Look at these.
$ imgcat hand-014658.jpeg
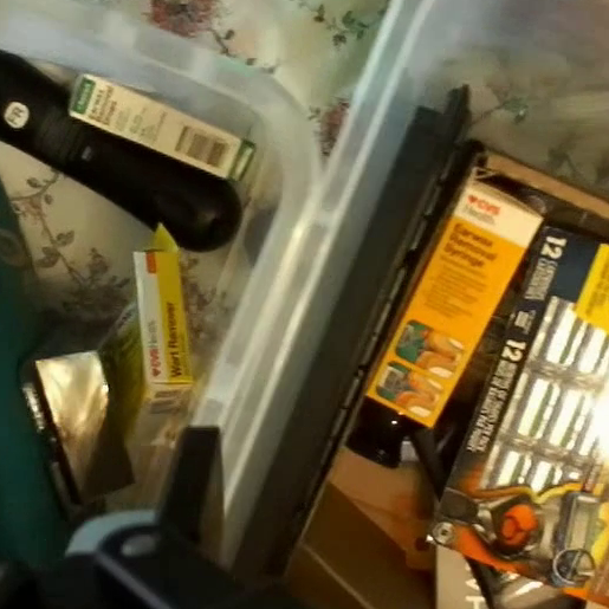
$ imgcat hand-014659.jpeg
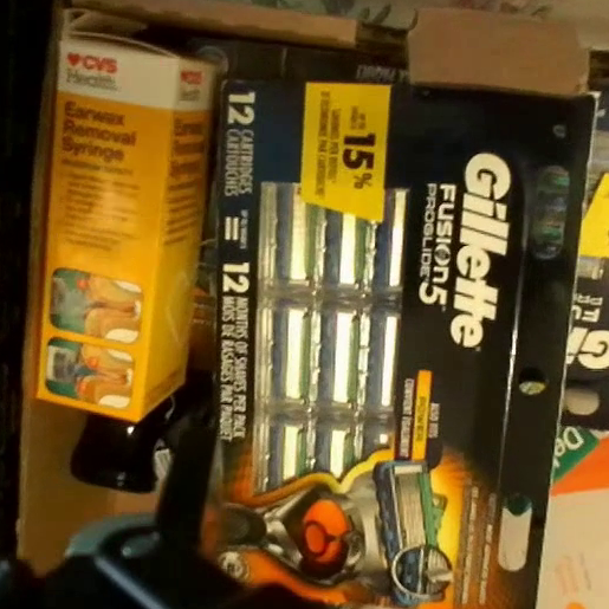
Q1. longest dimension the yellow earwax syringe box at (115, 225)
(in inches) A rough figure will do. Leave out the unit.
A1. 5

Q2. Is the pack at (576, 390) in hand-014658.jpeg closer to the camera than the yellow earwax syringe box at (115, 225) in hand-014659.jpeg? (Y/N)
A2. N

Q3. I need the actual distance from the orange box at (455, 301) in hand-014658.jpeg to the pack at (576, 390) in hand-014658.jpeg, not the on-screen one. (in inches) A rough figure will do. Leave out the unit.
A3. 4

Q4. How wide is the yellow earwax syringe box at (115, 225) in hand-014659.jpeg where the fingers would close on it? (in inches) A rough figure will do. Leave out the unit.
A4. 2

